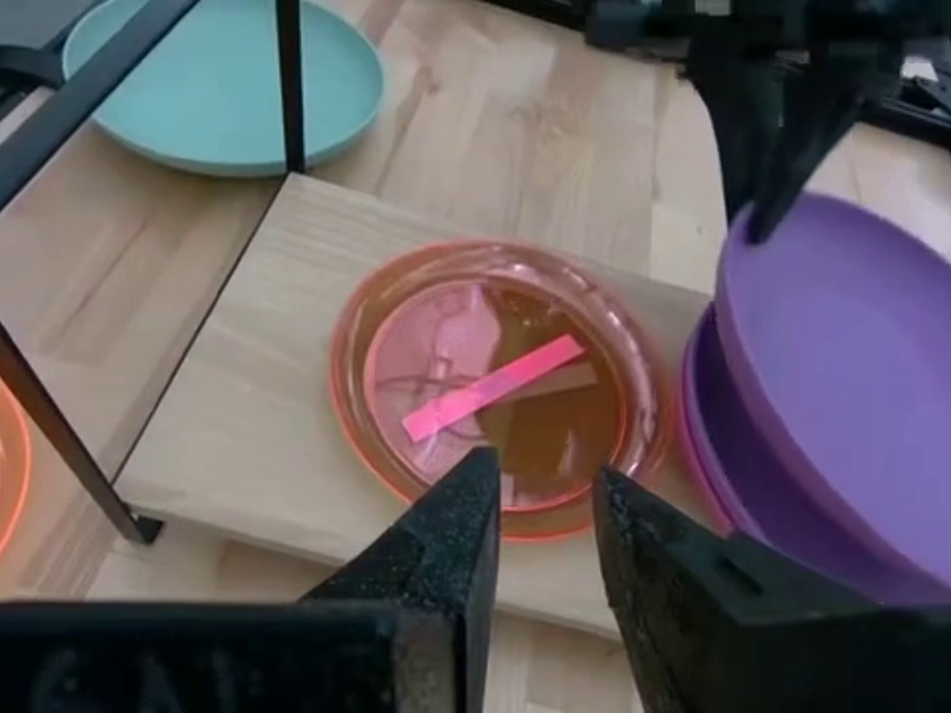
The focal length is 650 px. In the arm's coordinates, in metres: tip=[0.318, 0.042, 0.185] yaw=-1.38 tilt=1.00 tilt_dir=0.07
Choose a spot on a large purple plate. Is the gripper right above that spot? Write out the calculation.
Large purple plate: at (910, 377)
Where the gripper would land: (413, 679)
Gap right in the image: about 0.225 m
Gap up in the image: about 0.127 m
Image right, in the arm's axes = (cos(yaw), sin(yaw)) = (cos(-1.38), sin(-1.38)) = (0.190, -0.982)
Image up, in the arm's axes = (-sin(yaw), cos(yaw)) = (0.982, 0.190)
Move = gap right * image right + gap up * image up = 0.225 * (0.190, -0.982) + 0.127 * (0.982, 0.190) = (0.167, -0.197) m
Goal = tip + move = (0.318, 0.042) + (0.167, -0.197) = (0.485, -0.155) m
Distance to move = sqrt(0.167^2 + (-0.197)^2) = 0.258 m
Lined up (within 0.02 m)? 0.258 >= 0.02, so no
